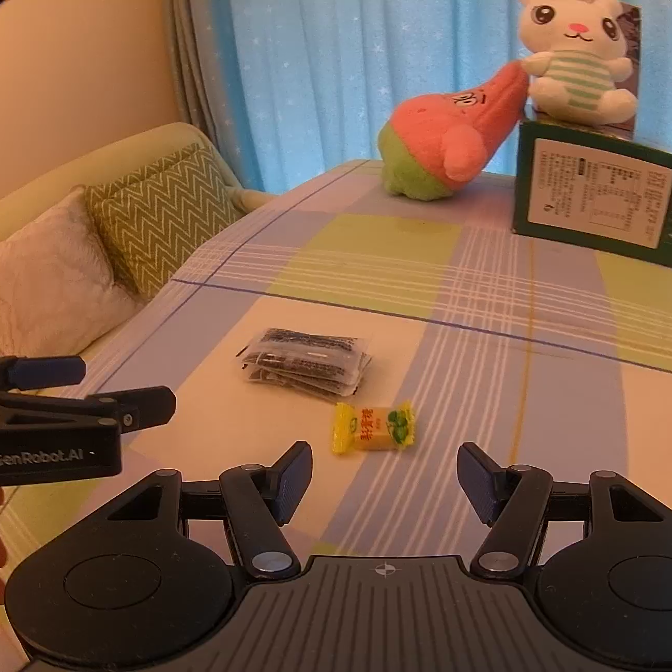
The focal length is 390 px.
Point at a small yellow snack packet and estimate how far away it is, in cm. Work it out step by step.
Pixel: (361, 428)
Endpoints: (332, 428), (414, 427)
Apparent span = sqrt((414 - 332)**2 + (428 - 427)**2) = 82 px
Physical span ~ 4.5 cm
Depth = focal length * physical span / apparent span = 390 * 4.5 / 82 = 21.4 cm
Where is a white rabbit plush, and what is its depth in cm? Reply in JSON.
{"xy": [582, 71], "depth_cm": 27.0}
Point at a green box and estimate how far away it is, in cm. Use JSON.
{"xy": [591, 187], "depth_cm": 32.2}
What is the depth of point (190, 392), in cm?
24.5
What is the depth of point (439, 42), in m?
0.570
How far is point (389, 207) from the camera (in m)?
0.448
